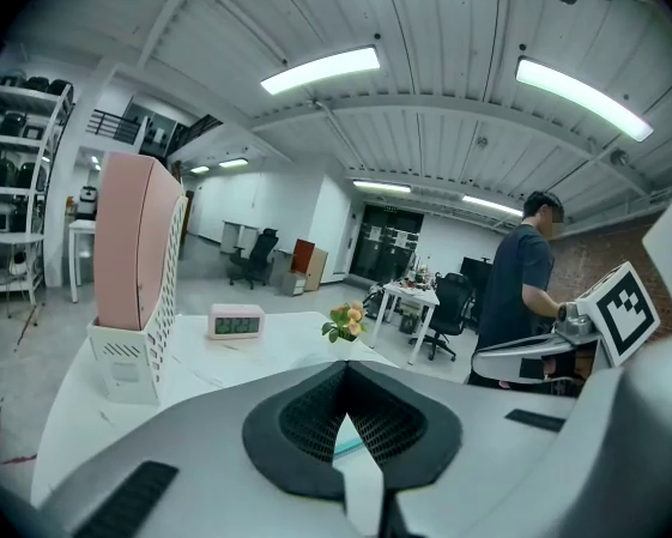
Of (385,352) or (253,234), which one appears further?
(253,234)

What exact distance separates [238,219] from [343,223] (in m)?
2.496

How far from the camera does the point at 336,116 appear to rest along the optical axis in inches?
85.18

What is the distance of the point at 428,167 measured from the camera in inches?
109.60

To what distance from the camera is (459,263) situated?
390.0 centimetres

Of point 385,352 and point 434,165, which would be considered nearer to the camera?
point 385,352

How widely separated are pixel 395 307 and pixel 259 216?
3455mm

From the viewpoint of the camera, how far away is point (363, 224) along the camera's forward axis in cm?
480.8

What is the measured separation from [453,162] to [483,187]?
96.1 cm

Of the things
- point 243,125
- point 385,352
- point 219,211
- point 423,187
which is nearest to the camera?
point 385,352

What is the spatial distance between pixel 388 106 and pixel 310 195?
214.8 cm

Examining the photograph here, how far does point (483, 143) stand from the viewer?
1643 mm

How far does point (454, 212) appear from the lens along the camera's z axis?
12.653 feet

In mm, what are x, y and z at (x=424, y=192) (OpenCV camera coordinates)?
(2032, -1790, 3738)

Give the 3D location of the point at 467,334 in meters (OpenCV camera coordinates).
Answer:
(2.723, 1.368, 3.096)

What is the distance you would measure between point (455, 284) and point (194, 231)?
6440 mm

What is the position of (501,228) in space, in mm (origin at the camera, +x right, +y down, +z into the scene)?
(4065, -1036, 3442)

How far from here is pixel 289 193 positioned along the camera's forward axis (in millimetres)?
3545

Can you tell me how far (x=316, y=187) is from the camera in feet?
10.930

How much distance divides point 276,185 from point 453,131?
3400mm

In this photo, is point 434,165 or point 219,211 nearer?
point 434,165

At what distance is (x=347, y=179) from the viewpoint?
386.5cm

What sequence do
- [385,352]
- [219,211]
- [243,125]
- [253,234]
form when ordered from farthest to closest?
1. [219,211]
2. [253,234]
3. [243,125]
4. [385,352]
